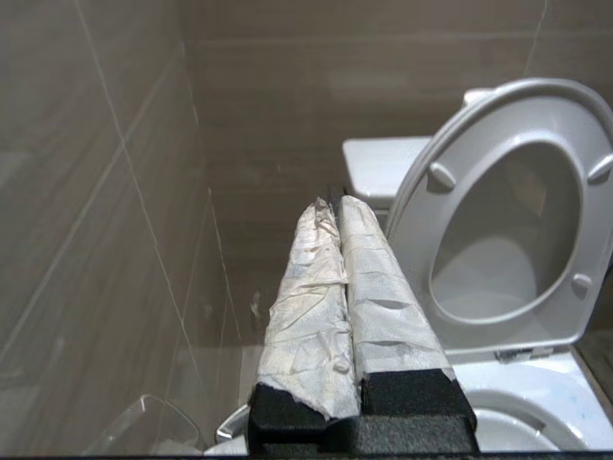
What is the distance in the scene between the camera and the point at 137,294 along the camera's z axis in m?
0.453

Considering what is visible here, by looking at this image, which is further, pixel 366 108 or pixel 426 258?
pixel 366 108

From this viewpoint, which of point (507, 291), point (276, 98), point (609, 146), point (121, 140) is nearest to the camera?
point (121, 140)

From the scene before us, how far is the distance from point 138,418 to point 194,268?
318 mm

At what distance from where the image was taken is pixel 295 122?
2.681 feet

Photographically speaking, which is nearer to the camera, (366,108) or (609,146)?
(609,146)

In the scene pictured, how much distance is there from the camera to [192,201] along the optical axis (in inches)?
28.99

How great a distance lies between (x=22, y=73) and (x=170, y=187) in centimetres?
33.5

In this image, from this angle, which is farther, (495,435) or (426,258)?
(495,435)

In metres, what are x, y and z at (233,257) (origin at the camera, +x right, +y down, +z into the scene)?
(-0.186, 0.071, 1.030)

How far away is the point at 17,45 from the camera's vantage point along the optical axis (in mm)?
268

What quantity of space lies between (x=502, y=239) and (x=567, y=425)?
1.103 ft

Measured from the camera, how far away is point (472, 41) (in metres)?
0.738

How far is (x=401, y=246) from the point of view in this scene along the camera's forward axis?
597 mm

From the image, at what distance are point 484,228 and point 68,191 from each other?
0.548m

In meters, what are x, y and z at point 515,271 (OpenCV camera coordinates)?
(0.341, 0.069, 0.679)

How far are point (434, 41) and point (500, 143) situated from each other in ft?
1.025

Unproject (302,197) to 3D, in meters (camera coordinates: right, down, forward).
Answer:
(-0.010, -0.071, 0.932)

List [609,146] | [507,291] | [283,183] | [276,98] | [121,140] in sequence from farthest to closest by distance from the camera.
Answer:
1. [283,183]
2. [276,98]
3. [507,291]
4. [609,146]
5. [121,140]

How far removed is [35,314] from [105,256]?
0.377ft

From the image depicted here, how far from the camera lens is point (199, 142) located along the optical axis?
2.641 feet

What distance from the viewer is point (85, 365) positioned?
1.085ft

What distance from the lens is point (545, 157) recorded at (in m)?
0.541
